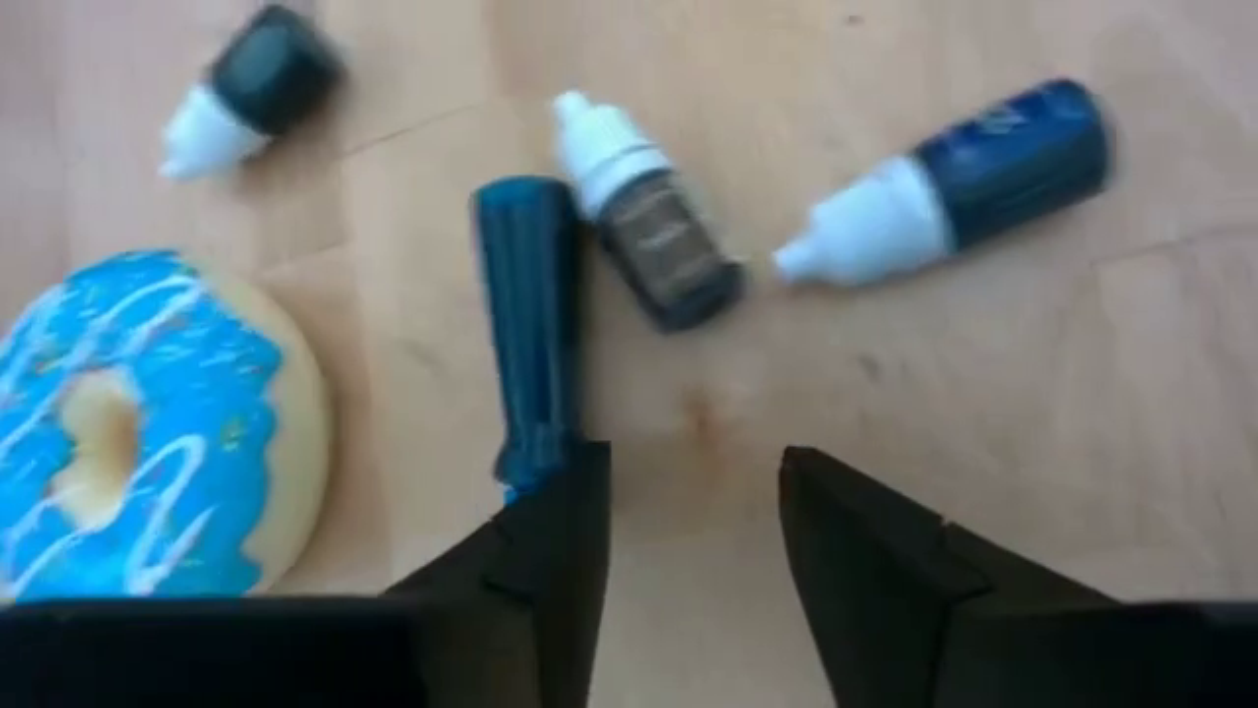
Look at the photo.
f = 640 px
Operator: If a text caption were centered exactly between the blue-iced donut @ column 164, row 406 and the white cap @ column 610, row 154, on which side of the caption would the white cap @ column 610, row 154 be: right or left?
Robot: right
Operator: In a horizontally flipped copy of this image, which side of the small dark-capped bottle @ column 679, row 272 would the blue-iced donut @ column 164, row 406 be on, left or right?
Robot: right
